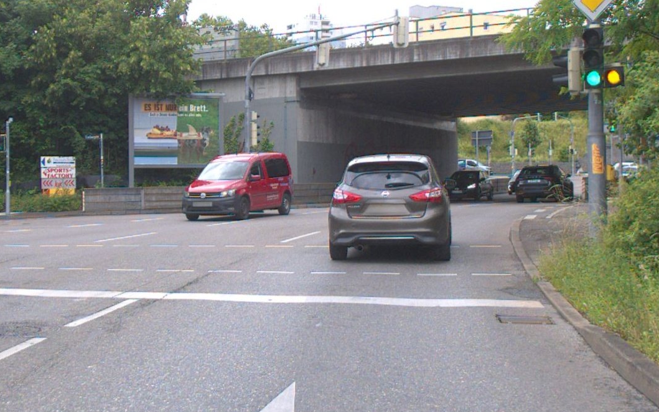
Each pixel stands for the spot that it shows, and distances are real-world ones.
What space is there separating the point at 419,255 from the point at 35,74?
28.4 metres

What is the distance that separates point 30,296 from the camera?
1084 centimetres

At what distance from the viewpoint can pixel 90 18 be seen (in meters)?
39.2

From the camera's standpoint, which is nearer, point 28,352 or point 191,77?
point 28,352

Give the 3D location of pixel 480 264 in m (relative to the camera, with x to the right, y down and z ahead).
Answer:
(2.06, 0.77, 14.18)

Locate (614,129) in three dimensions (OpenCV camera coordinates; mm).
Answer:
(3150, -821, 11420)

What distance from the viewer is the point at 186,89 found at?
39051 mm

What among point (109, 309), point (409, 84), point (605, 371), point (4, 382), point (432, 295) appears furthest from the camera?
point (409, 84)

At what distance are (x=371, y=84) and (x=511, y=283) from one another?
32.7m

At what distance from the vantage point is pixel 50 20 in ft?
126

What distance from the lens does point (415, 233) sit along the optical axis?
13954 millimetres

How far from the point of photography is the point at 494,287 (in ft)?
38.4

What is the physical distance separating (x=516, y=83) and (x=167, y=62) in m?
16.3

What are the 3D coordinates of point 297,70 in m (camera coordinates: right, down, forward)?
(-1.41, -5.65, 43.77)

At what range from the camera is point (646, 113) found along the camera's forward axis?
36.7ft

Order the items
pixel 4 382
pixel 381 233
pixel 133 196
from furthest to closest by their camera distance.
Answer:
1. pixel 133 196
2. pixel 381 233
3. pixel 4 382

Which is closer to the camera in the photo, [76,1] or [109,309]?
[109,309]

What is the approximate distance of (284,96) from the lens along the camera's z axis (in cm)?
4443

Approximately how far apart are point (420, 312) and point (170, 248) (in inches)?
312

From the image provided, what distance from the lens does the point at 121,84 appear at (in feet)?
126

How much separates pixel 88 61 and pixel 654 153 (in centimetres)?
3408

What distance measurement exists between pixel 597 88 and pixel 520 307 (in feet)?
16.0

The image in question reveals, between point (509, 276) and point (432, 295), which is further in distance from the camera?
point (509, 276)
